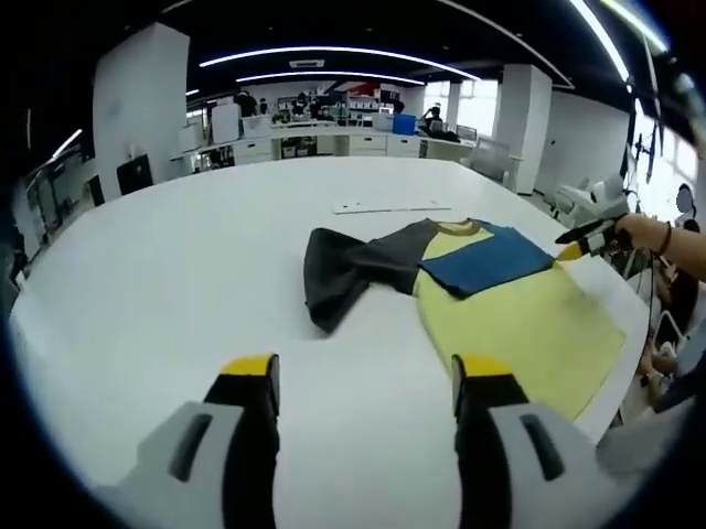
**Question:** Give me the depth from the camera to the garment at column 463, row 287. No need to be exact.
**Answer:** 1 ft

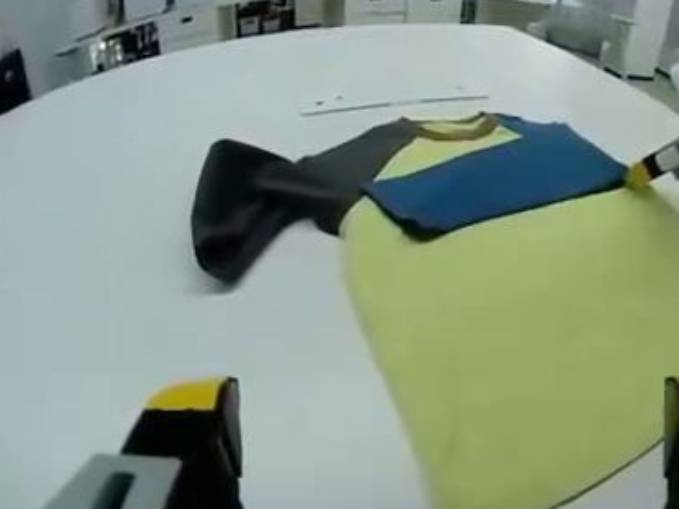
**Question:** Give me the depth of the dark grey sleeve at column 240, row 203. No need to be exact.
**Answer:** 1 ft

